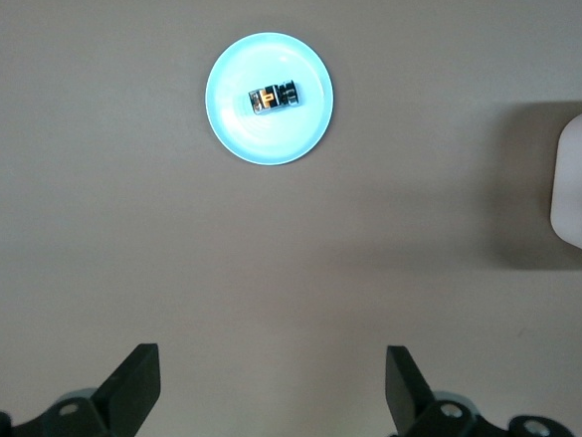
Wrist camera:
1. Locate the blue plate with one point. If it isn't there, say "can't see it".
(235, 127)
